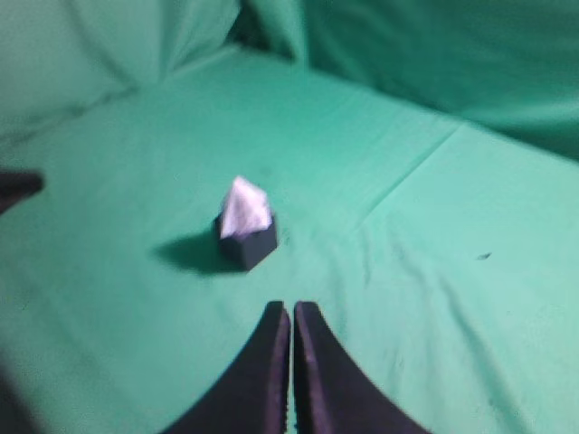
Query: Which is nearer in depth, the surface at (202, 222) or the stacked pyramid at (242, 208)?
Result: Pretty sure it's the stacked pyramid at (242, 208).
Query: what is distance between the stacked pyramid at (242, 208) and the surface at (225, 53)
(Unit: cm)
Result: My estimate is 65 cm.
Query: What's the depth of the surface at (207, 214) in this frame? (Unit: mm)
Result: Maybe 669 mm.
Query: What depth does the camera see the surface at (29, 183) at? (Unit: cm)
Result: It's roughly 54 cm from the lens.
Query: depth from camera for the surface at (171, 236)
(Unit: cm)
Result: 64 cm.
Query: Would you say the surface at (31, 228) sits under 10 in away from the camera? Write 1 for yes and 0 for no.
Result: 0
